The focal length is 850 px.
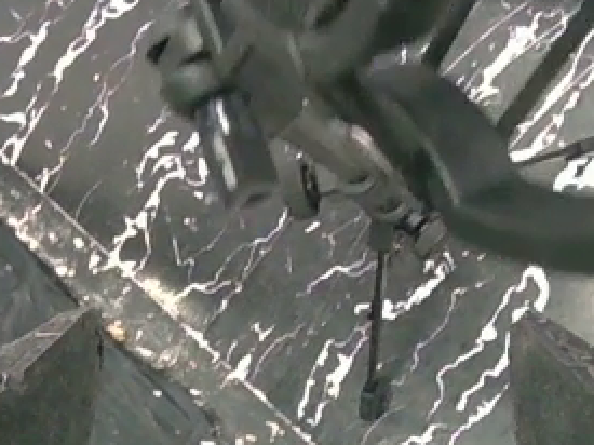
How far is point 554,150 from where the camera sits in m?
0.436

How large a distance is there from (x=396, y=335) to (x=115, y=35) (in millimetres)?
282

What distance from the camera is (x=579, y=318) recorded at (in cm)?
41.0

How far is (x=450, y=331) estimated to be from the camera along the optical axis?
1.417ft

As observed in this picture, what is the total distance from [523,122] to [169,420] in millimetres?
256

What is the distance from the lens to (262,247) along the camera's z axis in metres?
0.485

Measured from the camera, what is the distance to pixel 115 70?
22.02 inches

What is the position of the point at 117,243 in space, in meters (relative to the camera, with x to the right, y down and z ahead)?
(-0.110, 0.013, 0.523)

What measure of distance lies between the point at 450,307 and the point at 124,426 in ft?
0.661

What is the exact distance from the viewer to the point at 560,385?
0.387ft

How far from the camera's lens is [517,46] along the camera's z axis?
45.8cm

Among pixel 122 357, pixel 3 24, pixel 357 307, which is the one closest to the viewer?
pixel 357 307

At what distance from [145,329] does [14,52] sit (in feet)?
0.764

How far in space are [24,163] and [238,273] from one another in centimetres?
18.3

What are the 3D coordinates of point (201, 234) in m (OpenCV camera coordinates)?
(-0.056, 0.007, 0.502)

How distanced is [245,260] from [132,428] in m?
0.117

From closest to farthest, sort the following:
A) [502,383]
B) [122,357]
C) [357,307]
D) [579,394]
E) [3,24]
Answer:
[579,394]
[502,383]
[357,307]
[122,357]
[3,24]

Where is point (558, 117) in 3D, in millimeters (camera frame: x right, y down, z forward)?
(137, -55, 440)

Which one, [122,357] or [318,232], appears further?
[122,357]

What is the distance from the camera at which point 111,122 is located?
1.803 feet

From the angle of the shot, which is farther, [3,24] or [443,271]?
[3,24]

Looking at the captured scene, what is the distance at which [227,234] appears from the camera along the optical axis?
49.5 centimetres
